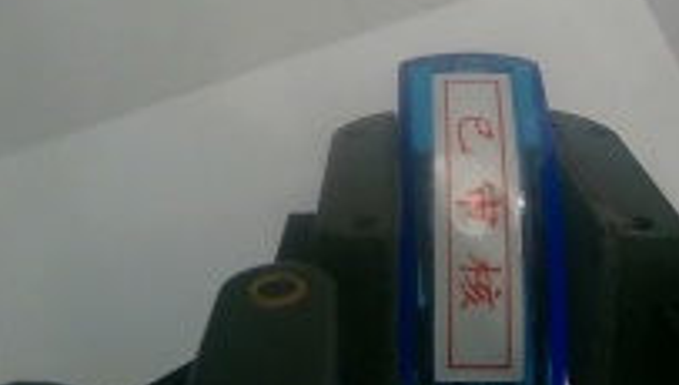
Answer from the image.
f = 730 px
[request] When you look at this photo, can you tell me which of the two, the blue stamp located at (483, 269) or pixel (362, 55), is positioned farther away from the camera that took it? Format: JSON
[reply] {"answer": "pixel (362, 55)"}
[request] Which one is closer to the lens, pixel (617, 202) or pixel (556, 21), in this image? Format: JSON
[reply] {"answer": "pixel (617, 202)"}
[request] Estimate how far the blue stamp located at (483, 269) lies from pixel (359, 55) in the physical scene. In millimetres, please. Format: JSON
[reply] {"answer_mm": 88}
